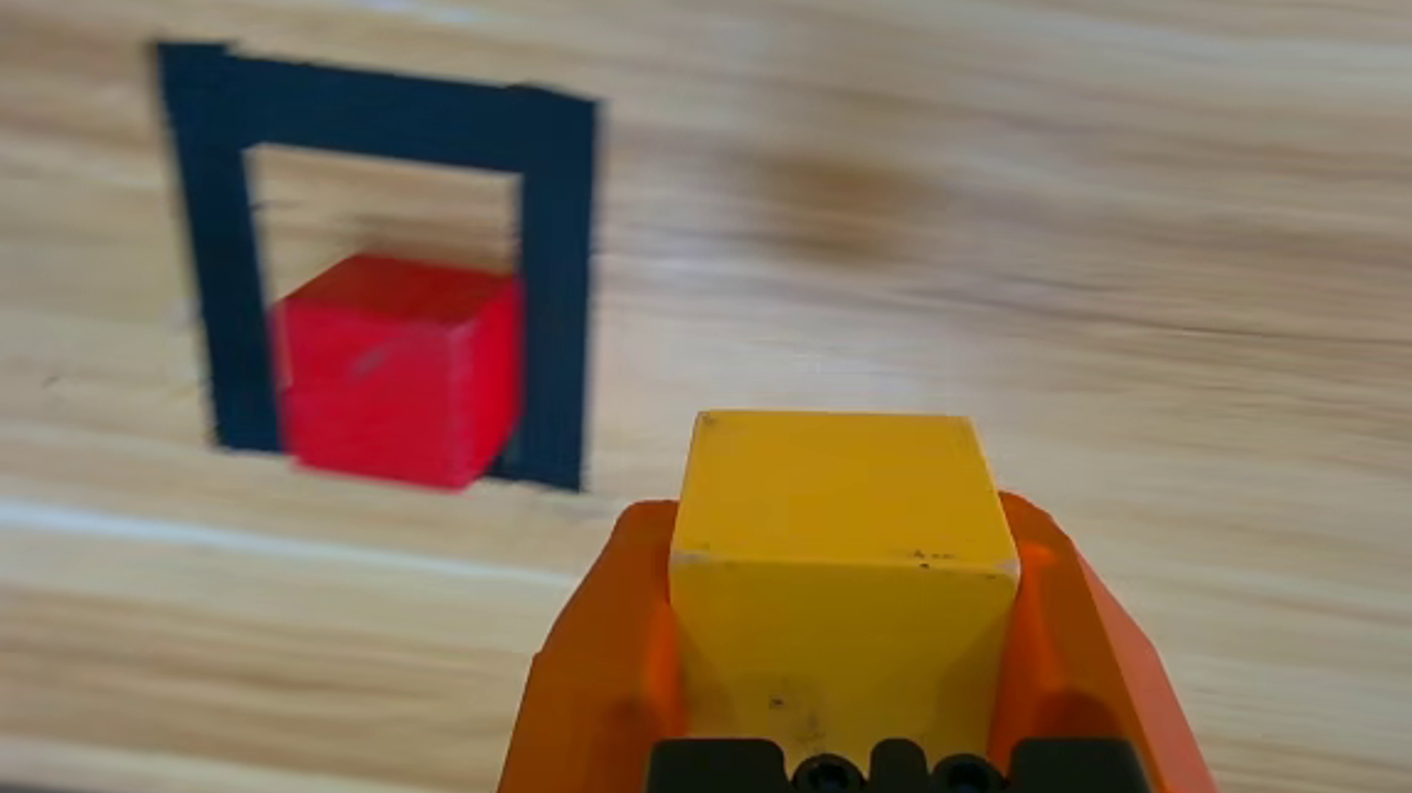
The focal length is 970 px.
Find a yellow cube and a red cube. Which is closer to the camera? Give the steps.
Yellow cube: pixel (846, 560), depth ≈ 11.4 cm
Red cube: pixel (402, 363), depth ≈ 20.4 cm
Compare the depths: 11.4 < 20.4
Answer: yellow cube
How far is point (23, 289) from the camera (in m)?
0.242
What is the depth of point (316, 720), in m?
0.305
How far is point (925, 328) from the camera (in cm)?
23.8
